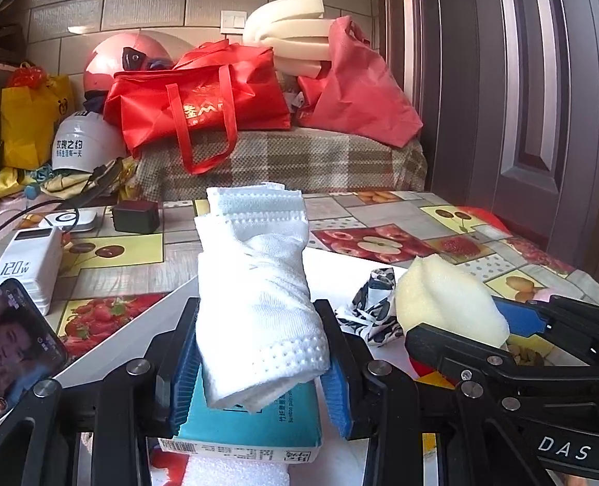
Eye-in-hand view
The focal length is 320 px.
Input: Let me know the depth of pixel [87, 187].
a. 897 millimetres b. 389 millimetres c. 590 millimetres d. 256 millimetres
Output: c
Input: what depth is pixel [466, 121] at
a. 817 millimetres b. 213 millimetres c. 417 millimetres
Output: a
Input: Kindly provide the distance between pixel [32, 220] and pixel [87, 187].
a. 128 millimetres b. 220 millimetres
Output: b
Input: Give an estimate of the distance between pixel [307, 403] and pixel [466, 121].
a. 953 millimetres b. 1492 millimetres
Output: a
